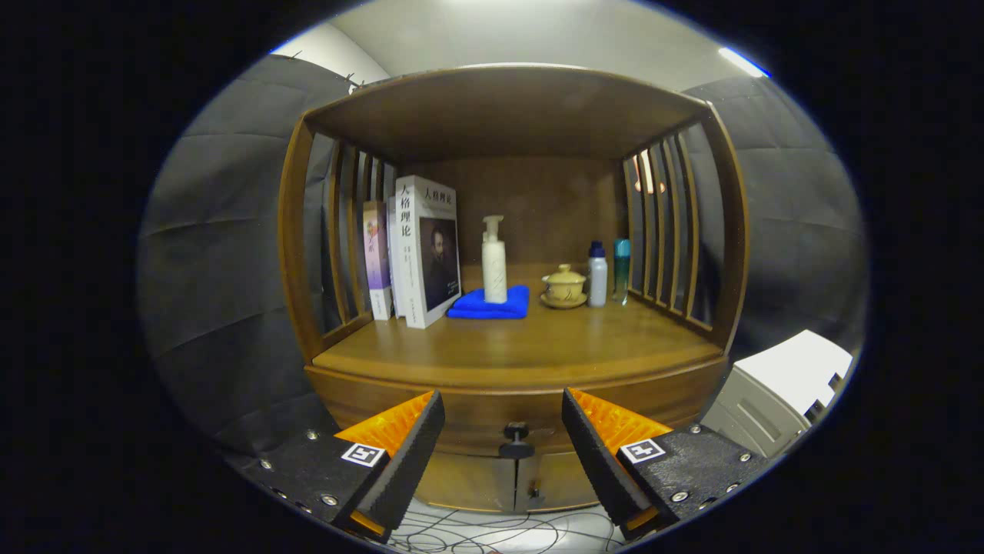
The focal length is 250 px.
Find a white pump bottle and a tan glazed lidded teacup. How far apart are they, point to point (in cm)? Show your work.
White pump bottle: pixel (494, 261), depth ~ 45.4 cm
Tan glazed lidded teacup: pixel (564, 286), depth ~ 43.8 cm
Difference in the image plane ~ 13.5 cm
Depth difference = 45.4 - 43.8 = 1.6 cm
Distance = sqrt(difference in the image plane**2 + depth difference**2) = sqrt(13.5**2 + 1.6**2) = 13.6 cm
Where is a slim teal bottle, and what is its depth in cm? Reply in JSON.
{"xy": [621, 269], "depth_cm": 46.1}
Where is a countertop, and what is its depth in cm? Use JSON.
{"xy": [523, 342], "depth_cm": 32.8}
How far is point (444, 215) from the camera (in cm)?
43.5
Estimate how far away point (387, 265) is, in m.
0.415
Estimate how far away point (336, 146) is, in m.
0.275
